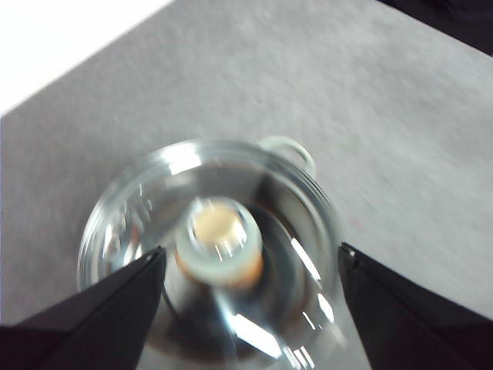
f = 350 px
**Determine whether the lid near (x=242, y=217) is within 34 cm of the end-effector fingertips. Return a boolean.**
true

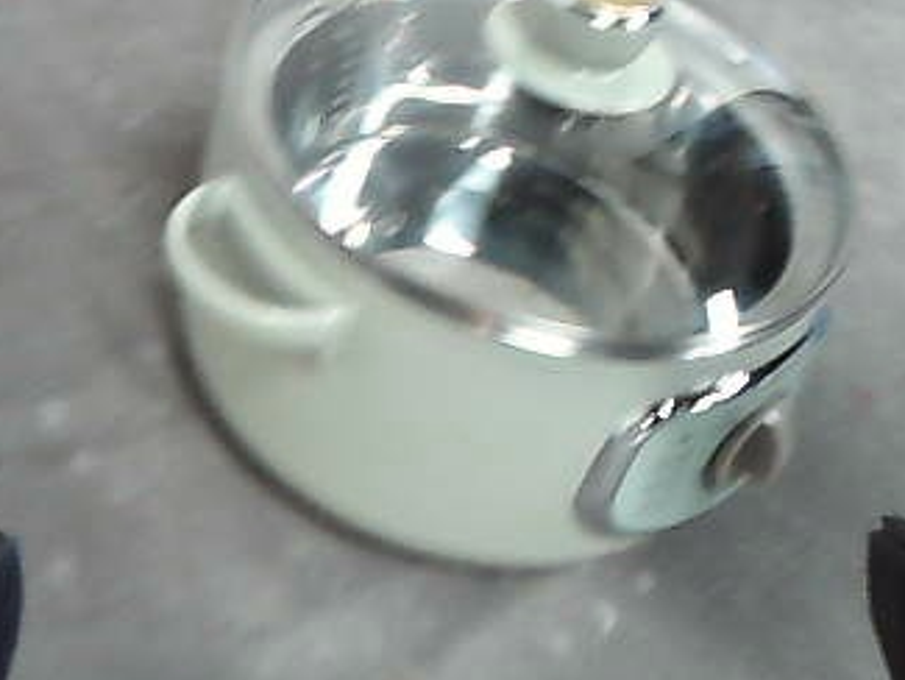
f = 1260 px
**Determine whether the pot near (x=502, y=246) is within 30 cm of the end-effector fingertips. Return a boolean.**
false

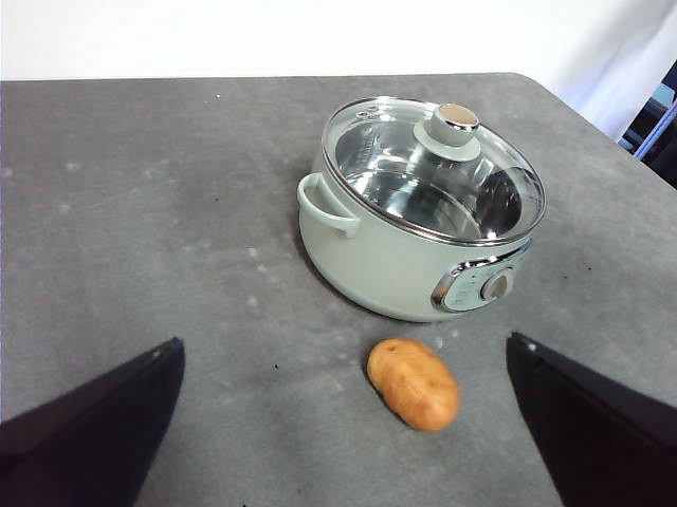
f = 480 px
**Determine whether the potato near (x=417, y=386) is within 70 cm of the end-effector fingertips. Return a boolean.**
true

